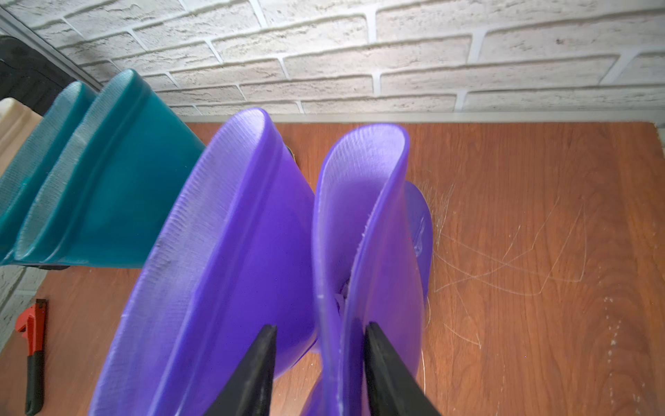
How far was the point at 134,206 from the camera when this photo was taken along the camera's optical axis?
244 mm

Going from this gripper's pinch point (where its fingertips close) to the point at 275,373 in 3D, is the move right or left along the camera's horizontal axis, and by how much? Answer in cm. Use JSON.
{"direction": "left", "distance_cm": 3.3}

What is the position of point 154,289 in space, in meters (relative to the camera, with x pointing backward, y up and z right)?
(-0.127, -0.043, -0.090)

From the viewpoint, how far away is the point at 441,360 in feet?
0.919

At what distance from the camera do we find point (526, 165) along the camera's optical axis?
0.327m

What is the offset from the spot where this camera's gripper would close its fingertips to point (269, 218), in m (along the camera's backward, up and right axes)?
(-0.049, 0.042, -0.032)

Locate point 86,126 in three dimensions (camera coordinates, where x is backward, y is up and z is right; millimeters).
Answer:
(-218, 68, -220)

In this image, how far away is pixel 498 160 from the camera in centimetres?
34.0

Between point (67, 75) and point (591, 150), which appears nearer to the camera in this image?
point (591, 150)

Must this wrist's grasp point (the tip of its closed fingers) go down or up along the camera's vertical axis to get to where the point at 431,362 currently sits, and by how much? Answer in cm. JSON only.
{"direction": "down", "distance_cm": 12.8}

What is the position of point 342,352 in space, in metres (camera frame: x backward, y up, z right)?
(-0.075, -0.045, 0.007)

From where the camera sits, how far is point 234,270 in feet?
0.407

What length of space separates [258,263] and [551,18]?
16.14 inches

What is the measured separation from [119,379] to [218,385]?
0.046 metres

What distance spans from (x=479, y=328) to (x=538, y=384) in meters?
0.066

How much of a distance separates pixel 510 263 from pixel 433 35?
11.78 inches

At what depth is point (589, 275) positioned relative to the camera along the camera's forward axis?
0.266 metres

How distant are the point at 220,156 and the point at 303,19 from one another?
30.0cm

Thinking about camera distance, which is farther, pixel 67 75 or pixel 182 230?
pixel 67 75

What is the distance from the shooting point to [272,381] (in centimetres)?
8.6

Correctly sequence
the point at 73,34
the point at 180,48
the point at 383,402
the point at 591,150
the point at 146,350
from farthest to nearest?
the point at 73,34, the point at 180,48, the point at 591,150, the point at 146,350, the point at 383,402

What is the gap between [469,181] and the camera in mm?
343

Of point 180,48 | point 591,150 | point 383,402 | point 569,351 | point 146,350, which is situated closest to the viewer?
point 383,402

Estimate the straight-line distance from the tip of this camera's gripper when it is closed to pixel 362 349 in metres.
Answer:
0.018

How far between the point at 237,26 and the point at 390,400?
0.479 meters

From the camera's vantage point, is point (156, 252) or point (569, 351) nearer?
point (156, 252)

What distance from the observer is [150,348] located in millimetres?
122
